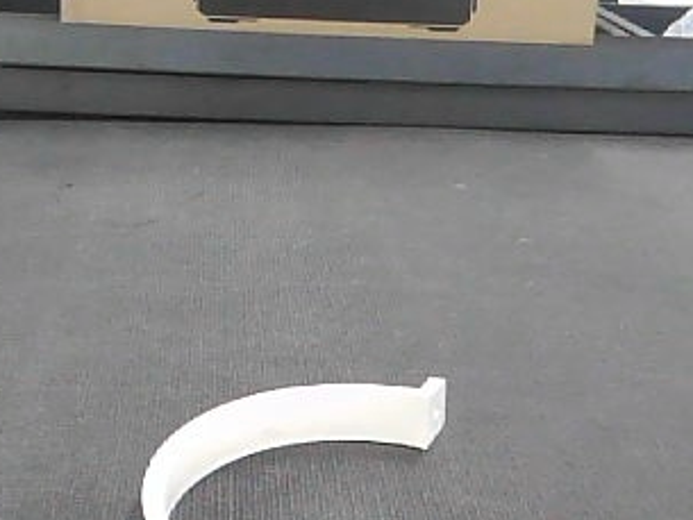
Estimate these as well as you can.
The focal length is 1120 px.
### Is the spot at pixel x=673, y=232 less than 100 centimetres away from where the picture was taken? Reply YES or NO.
YES.

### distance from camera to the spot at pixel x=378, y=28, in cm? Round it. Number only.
99

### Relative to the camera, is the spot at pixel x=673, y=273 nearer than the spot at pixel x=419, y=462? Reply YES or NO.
NO.

